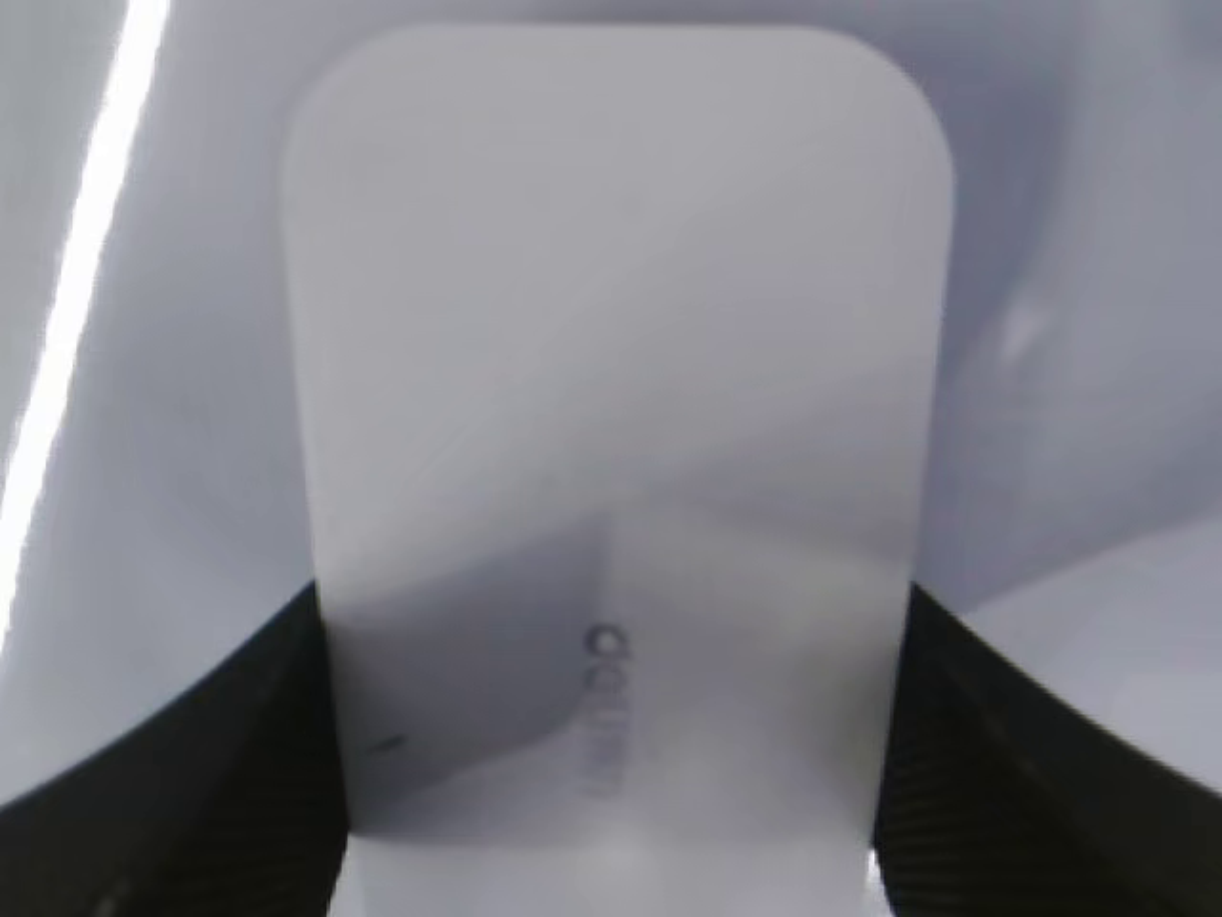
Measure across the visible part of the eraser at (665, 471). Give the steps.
True size ≈ 6.0 cm
Edge pixels: (306, 471), (923, 471)
Apparent size = 923 - 306 = 617 px
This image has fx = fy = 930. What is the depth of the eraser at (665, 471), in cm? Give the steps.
Distance = focal length * true size / apparent size = 930 * 6.0 / 617 = 9.0 cm
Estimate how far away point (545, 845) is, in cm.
10.7
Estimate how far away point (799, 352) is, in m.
0.088
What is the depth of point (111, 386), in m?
0.153
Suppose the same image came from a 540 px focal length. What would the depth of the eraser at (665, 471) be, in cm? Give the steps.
Distance = focal length * true size / apparent size = 540 * 6.0 / 617 = 5.3 cm
